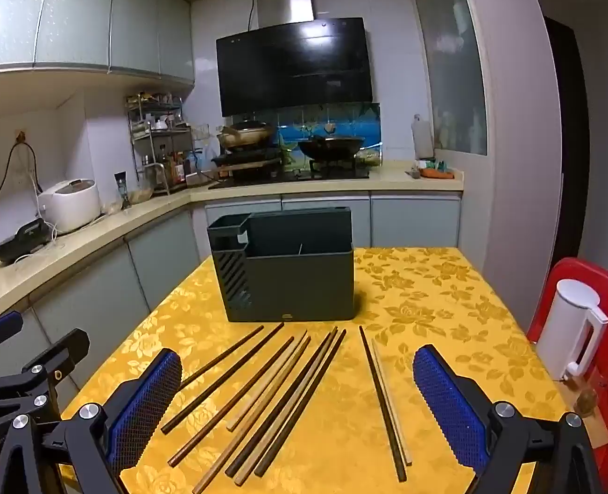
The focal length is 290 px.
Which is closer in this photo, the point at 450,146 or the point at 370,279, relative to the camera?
the point at 370,279

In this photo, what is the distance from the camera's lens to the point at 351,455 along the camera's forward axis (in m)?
0.220

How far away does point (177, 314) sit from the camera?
49.2 cm

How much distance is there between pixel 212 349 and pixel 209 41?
190.0 centimetres

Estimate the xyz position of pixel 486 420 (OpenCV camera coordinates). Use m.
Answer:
(0.053, 0.048, 0.058)

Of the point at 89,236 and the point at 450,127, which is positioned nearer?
the point at 89,236

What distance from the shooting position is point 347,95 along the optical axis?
4.513 feet

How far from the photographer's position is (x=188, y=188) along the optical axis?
150.2cm

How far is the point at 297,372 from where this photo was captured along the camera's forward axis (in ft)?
1.116

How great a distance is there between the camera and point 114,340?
30.06 inches

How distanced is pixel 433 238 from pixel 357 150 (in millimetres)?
554

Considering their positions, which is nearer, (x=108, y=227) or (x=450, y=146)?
(x=108, y=227)

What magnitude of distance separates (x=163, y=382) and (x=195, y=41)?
82.34 inches

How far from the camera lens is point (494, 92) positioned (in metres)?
0.655

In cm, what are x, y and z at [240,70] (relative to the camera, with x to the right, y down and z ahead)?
(-35.0, -102.0, 139.5)

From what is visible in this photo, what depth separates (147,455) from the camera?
213 mm

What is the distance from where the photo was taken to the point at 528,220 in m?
0.762

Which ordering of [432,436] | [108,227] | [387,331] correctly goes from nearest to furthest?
[432,436] → [387,331] → [108,227]

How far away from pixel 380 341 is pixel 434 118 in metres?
1.459

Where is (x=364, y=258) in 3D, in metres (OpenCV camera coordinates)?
(0.140, 0.026, 0.656)

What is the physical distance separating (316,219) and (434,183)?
84.5 centimetres

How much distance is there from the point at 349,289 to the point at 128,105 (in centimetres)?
153.5

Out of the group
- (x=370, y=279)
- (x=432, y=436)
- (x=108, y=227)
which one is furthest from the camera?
(x=108, y=227)
